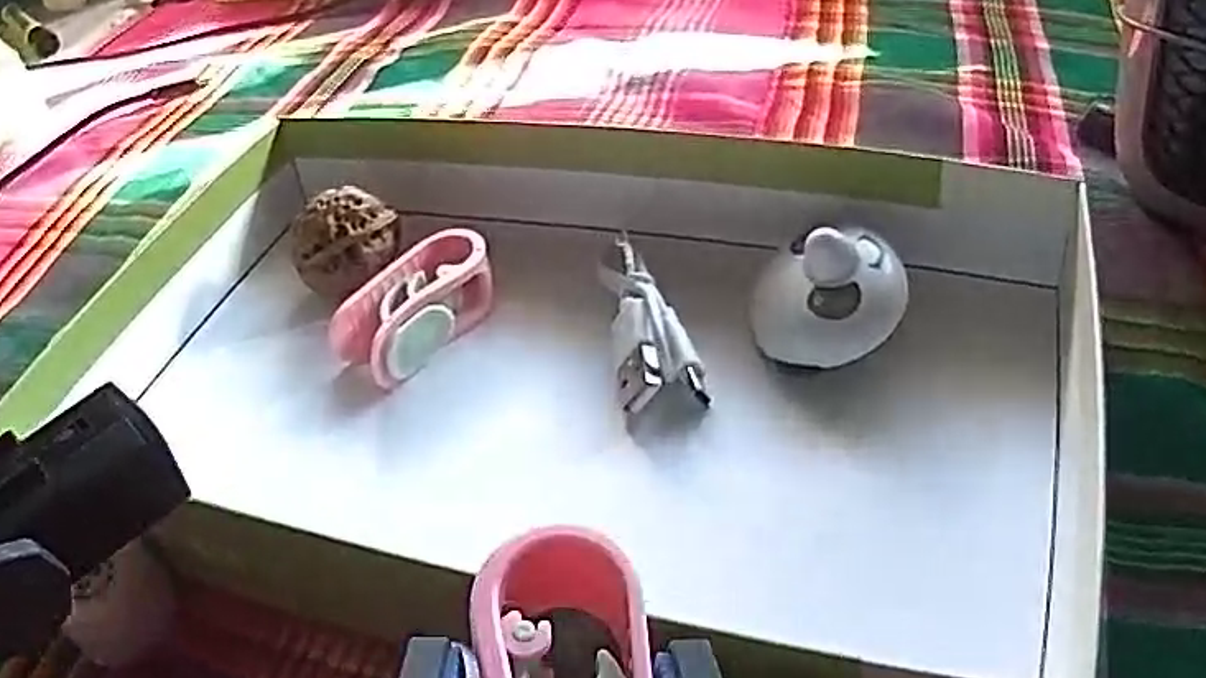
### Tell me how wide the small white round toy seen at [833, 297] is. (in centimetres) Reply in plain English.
Measured across, the small white round toy seen at [833, 297] comes to 4 centimetres.

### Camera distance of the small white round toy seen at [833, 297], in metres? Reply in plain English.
Looking through the camera, the small white round toy seen at [833, 297] is about 0.23 metres away.

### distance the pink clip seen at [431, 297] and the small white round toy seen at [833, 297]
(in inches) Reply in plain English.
The actual distance between the pink clip seen at [431, 297] and the small white round toy seen at [833, 297] is close to 4 inches.

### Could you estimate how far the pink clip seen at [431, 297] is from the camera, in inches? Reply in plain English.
The camera is separated from the pink clip seen at [431, 297] by 10 inches.

